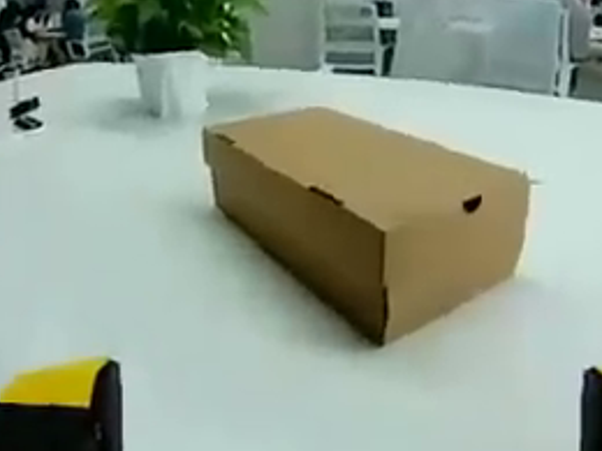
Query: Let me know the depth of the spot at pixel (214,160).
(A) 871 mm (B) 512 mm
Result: (B)
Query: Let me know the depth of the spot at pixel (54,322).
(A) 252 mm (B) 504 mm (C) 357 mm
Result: (C)
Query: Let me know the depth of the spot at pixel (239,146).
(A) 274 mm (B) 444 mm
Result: (B)
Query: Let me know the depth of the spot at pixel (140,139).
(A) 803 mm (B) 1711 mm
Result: (A)
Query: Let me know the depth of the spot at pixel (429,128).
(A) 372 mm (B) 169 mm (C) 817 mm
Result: (C)
